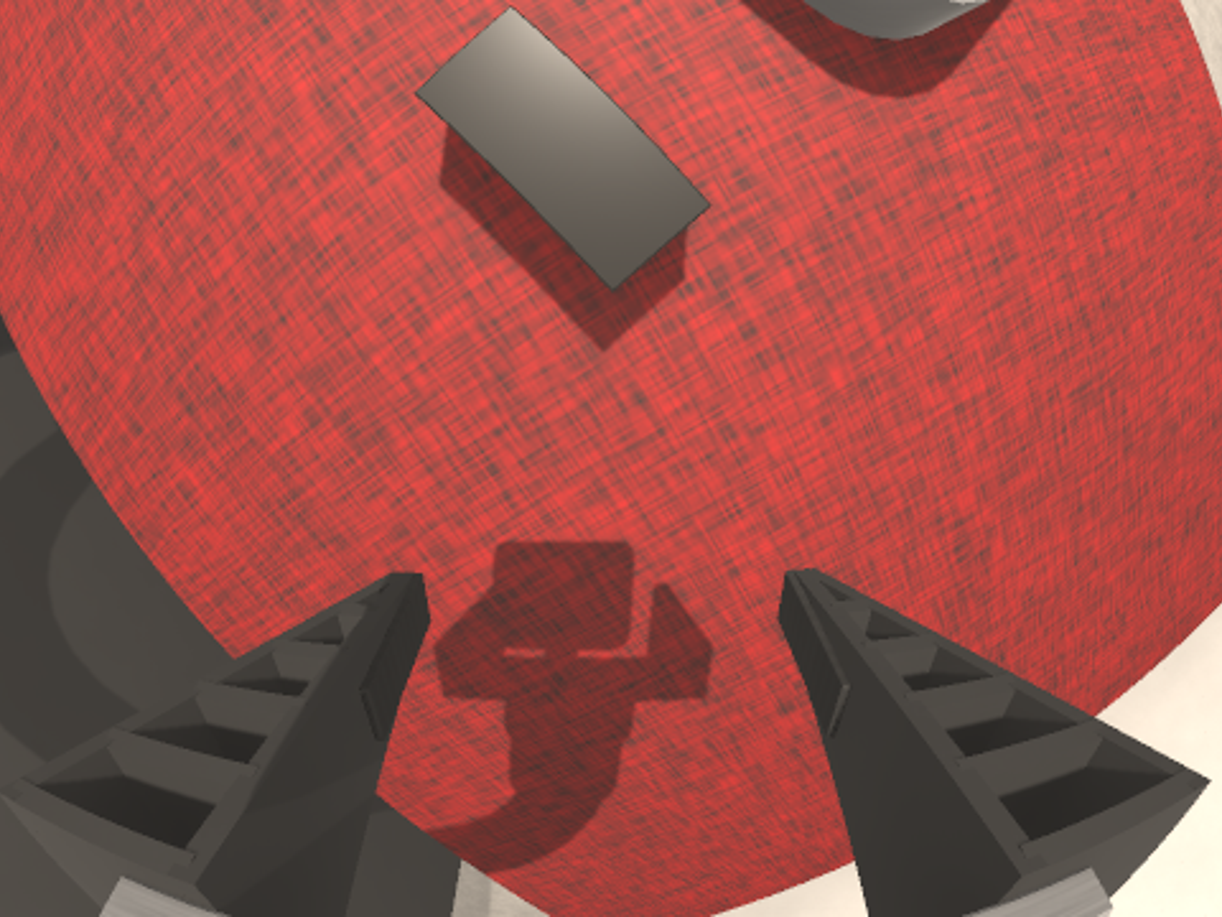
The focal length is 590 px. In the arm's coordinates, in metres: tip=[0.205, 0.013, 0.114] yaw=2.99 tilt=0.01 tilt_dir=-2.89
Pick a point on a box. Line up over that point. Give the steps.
Box: pixel (563, 146)
Where the gripper would land: (595, 390)
Error right in the image ≈ -0.008 m
Error up in the image ≈ 0.088 m
Image right, in the arm's axes = (cos(yaw), sin(yaw)) = (cos(2.99), sin(2.99)) = (-0.989, 0.151)
Image up, in the arm's axes = (-sin(yaw), cos(yaw)) = (-0.151, -0.989)
Move = error right × image right + error up × image up = -0.008 × (-0.989, 0.151) + 0.088 × (-0.151, -0.989) = (-0.005, -0.088) m
Target = tip + move = (0.205, 0.013) + (-0.005, -0.088) = (0.200, -0.075) m
Distance to move = √((-0.005)² + (-0.088)²) = 0.088 m
Lined up to begin with (within 0.02 m)? 0.088 ≥ 0.02, so no
